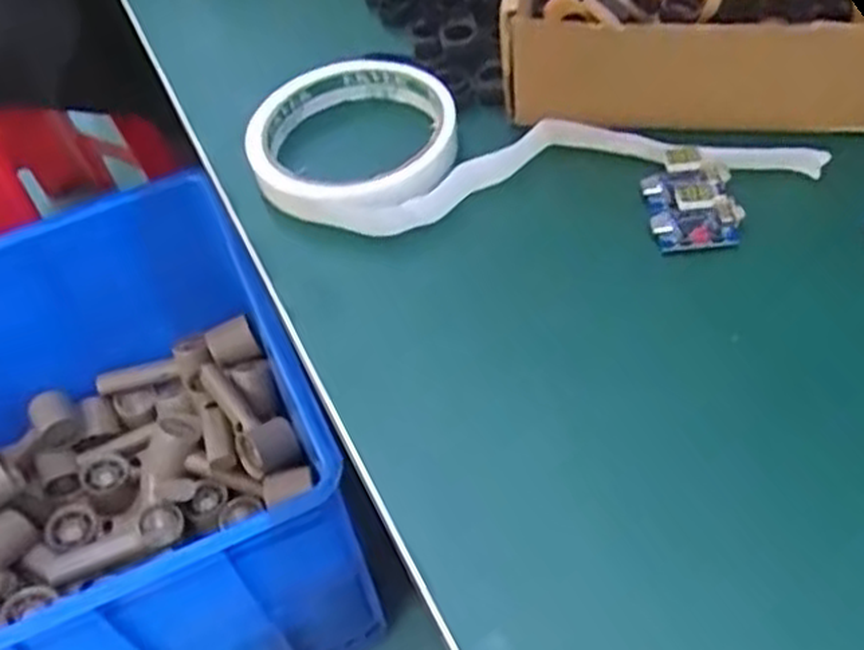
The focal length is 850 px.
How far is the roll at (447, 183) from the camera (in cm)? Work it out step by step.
Endpoints: (300, 74), (813, 177)
True span: about 22.5 cm
Apparent span = sqrt((813 - 300)^2 + (177 - 74)^2) = 523 px
Distance from the camera = focal length * true span / apparent span = 850 * 22.5 / 523 = 36.6 cm
